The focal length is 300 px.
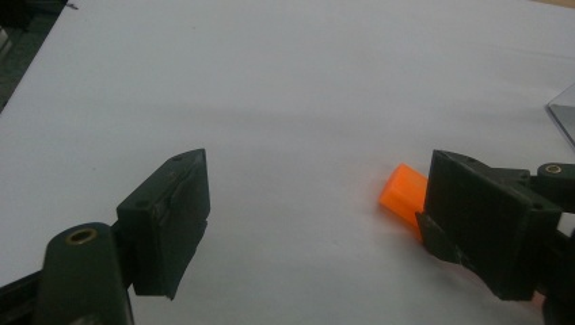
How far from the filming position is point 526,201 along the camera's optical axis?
69mm

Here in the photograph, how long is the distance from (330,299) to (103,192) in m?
0.110

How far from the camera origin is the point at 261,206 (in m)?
0.141

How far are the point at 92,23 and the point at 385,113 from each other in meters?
0.197

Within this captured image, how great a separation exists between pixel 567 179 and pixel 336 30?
0.579 feet

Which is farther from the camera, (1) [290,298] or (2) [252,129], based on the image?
(2) [252,129]

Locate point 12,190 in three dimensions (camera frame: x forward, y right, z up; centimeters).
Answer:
(12.4, -11.6, -1.2)

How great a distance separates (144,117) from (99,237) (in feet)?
0.348

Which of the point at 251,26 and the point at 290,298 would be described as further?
the point at 251,26

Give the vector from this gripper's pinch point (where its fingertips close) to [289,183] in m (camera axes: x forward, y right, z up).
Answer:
(0.039, -0.009, -0.009)

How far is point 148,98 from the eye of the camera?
0.162 m

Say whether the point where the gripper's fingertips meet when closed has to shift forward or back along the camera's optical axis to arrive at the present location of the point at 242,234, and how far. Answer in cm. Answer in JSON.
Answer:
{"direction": "forward", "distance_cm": 2.0}

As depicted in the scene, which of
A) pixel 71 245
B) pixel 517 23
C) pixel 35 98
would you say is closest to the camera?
pixel 71 245

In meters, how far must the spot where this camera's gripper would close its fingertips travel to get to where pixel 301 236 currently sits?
0.041

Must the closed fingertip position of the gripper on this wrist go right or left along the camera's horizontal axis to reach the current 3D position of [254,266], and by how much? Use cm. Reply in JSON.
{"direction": "left", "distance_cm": 2.4}

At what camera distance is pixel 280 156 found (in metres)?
0.159

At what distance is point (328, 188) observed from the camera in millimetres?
153

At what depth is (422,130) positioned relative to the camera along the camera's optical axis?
0.190 m

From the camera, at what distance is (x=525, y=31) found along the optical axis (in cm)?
29.9

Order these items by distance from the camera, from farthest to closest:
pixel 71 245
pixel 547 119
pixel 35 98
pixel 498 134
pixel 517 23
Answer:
pixel 517 23
pixel 547 119
pixel 498 134
pixel 35 98
pixel 71 245

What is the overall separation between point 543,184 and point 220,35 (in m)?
0.194

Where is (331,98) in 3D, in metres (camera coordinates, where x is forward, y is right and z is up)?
(0.190, 0.028, 0.042)

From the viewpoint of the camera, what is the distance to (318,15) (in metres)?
0.239

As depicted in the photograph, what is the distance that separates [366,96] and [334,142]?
0.050 meters

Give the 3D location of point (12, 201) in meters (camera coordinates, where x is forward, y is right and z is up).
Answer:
(0.122, -0.114, -0.016)

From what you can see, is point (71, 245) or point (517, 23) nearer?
point (71, 245)

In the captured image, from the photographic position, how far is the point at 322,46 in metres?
0.217
